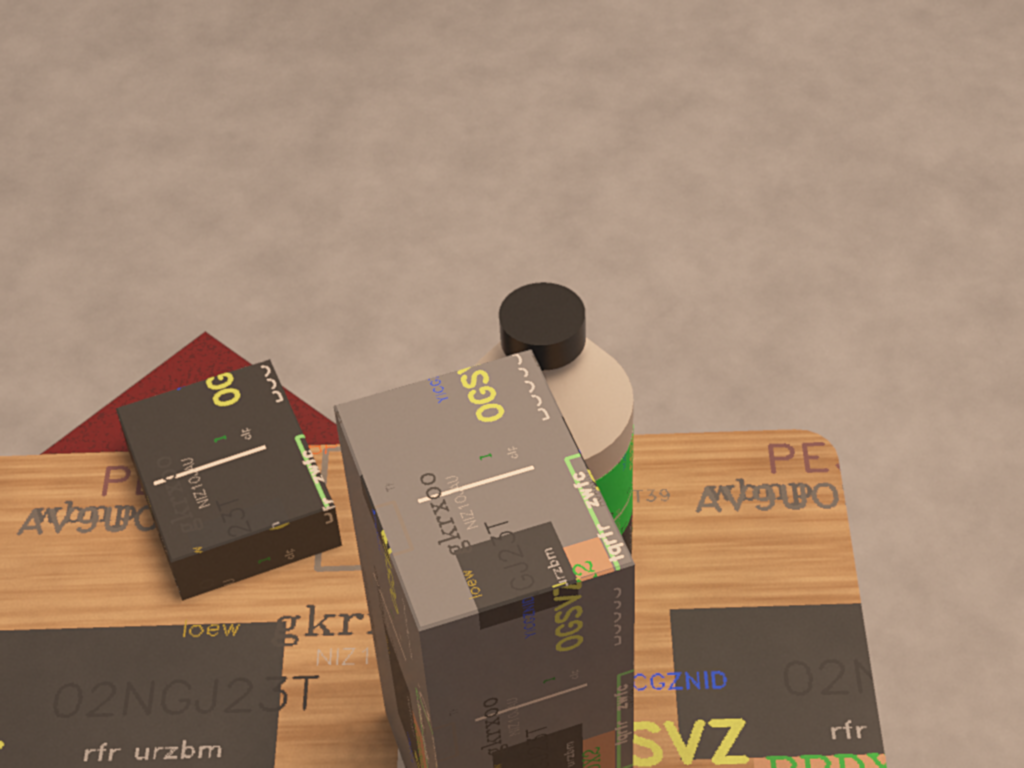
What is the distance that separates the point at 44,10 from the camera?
2.219 meters

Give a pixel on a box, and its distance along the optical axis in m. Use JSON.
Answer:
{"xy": [490, 574], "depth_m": 0.554}

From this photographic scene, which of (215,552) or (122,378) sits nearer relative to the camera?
(215,552)

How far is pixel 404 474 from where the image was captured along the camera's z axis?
1.904 feet

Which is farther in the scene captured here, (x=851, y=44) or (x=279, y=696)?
(x=851, y=44)

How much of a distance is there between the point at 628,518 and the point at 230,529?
0.516 feet

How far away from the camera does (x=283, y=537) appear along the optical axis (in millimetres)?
767

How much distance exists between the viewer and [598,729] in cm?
61.5

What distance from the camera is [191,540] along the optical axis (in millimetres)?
757

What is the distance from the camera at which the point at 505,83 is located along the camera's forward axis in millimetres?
2097

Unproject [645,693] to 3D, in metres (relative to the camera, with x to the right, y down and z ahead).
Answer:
(0.051, 0.118, 0.734)

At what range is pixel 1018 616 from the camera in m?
1.611

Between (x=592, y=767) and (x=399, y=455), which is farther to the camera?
(x=592, y=767)

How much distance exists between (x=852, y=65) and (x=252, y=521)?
1.466 m

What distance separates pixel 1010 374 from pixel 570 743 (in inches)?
49.61

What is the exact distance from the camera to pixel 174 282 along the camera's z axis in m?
1.915

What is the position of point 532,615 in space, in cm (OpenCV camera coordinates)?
(0.6, 6.7, 55.7)

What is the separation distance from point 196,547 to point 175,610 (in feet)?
0.104
